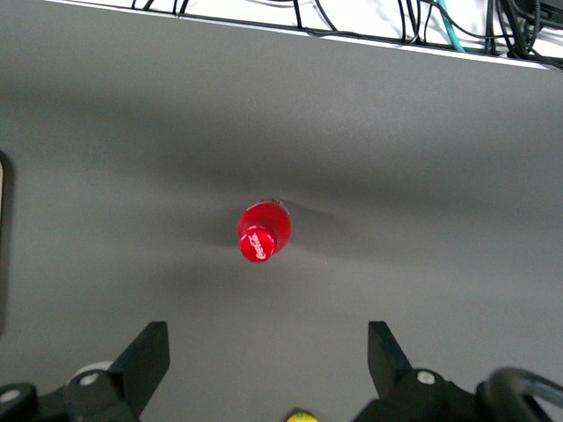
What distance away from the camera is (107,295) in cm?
44.4

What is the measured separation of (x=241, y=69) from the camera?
0.417 metres

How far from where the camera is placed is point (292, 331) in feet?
1.474

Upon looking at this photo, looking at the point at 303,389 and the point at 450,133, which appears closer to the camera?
the point at 450,133

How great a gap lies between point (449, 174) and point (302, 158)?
0.190 meters

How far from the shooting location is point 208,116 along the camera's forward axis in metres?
0.422

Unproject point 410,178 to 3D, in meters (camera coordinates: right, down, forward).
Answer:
(0.158, -0.042, 0.430)

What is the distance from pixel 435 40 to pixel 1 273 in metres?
0.635

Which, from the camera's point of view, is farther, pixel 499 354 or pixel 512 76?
pixel 499 354

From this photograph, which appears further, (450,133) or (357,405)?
(357,405)

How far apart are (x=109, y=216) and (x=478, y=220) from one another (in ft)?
1.561

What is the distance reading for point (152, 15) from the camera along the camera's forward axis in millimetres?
410

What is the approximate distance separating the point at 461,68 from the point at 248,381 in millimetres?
491

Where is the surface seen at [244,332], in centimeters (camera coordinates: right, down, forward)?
(-5.5, 16.2, 44.9)

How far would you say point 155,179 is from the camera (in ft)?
1.410

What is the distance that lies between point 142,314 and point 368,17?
18.81 inches

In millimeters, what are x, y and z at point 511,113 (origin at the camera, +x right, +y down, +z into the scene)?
(284, -123, 423)

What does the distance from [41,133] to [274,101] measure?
0.296 m

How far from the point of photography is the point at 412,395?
0.087 meters

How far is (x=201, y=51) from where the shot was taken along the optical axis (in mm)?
415

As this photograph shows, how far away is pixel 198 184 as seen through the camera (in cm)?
43.0
